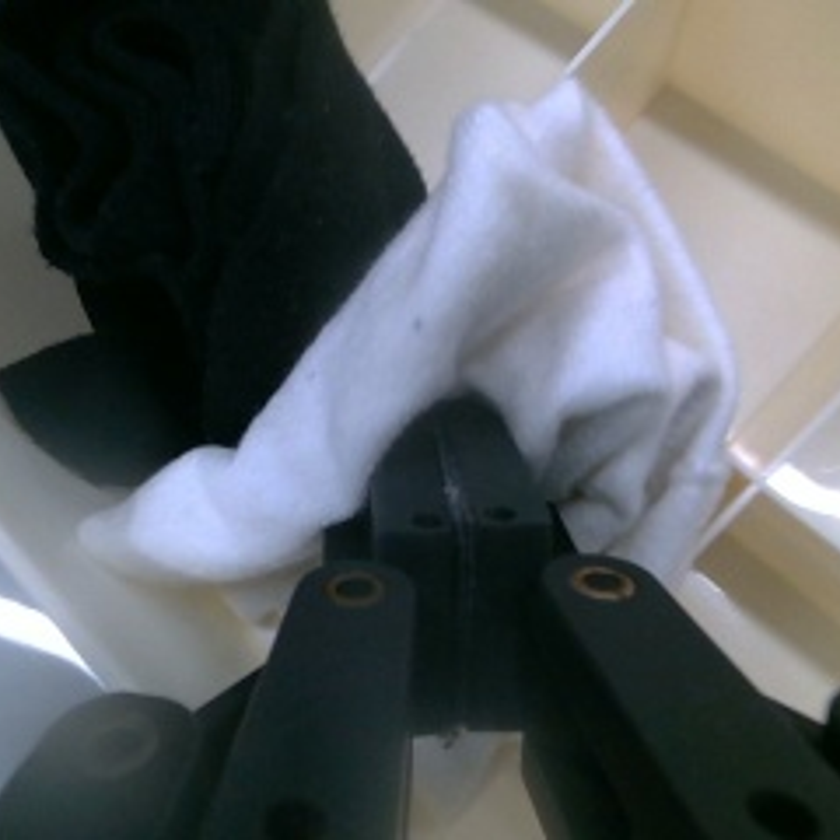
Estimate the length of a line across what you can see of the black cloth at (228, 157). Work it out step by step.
Real span ≈ 4.6 cm
Edge pixels: (50, 257), (364, 82)
Apparent span = √((364 - 50)² + (257 - 82)²) = 359 px
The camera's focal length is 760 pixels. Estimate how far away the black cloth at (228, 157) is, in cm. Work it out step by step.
Depth = focal length × real span / apparent span = 760 × 4.6 / 359 = 9.7 cm
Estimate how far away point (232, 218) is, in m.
0.09
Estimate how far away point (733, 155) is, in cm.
14.8
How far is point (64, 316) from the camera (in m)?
0.14
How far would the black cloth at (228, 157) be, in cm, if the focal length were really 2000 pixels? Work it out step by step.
Depth = focal length × real span / apparent span = 2000 × 4.6 / 359 = 25.6 cm
